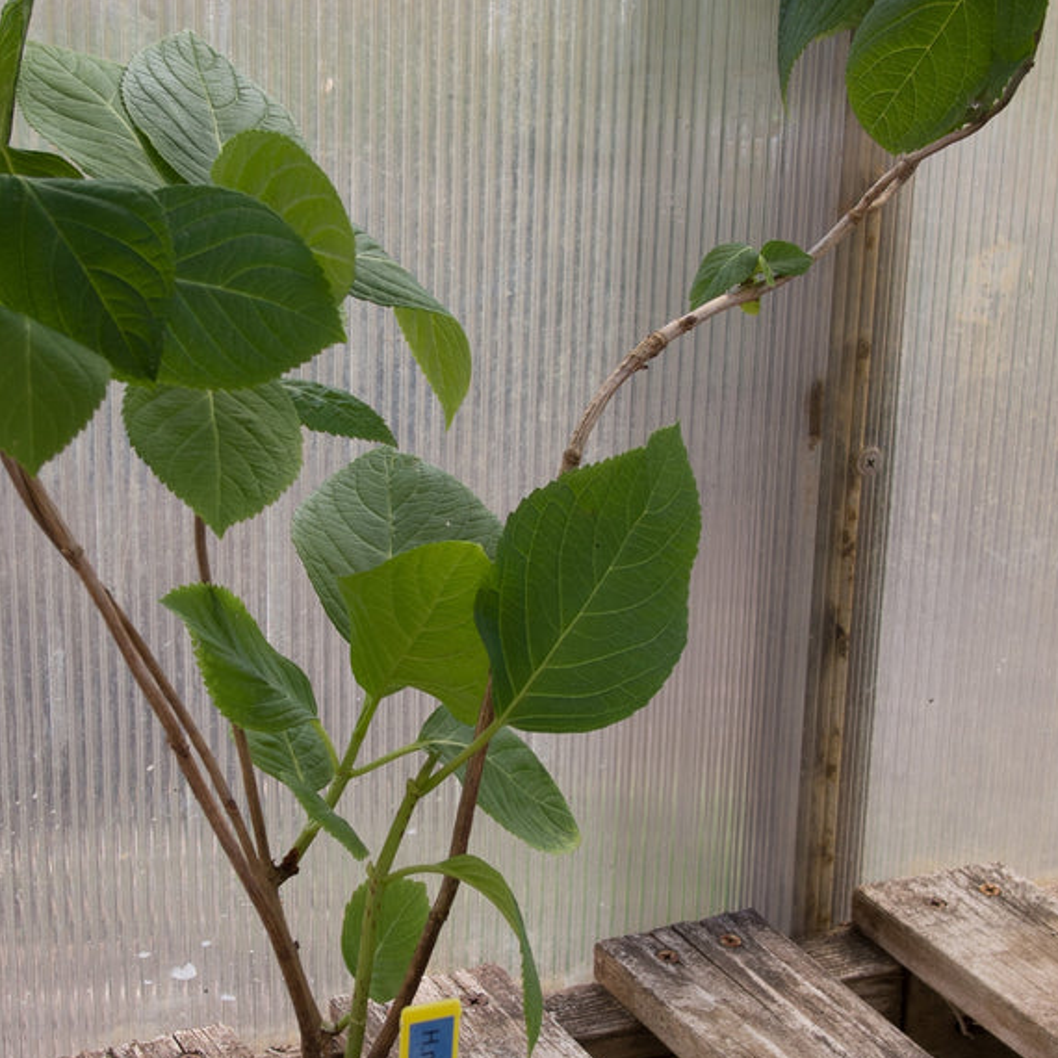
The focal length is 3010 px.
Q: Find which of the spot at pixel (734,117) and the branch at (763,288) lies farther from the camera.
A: spot at pixel (734,117)
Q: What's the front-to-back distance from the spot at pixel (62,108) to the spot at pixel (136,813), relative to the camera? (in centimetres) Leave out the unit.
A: 45
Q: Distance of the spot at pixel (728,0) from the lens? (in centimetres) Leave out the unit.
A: 176
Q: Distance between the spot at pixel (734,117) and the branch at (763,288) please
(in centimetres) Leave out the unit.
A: 33
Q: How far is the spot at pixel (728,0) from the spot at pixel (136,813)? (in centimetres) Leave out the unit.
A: 59
